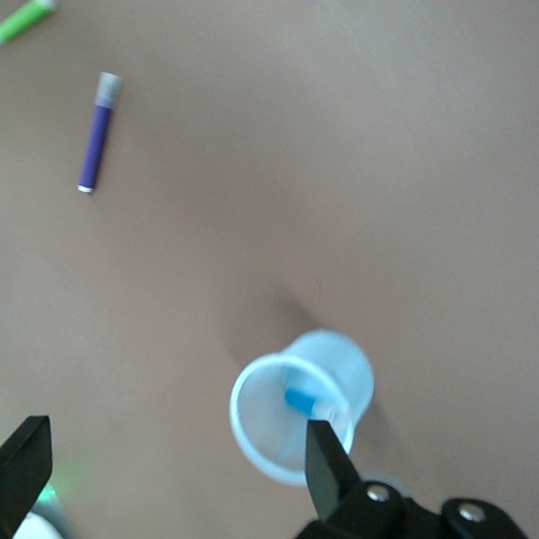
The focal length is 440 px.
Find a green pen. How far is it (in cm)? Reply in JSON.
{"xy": [15, 28], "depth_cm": 54.4}
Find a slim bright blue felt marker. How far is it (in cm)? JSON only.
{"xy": [110, 83], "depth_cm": 47.1}
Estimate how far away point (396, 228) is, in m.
0.341
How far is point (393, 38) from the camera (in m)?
0.329
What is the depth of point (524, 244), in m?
0.299
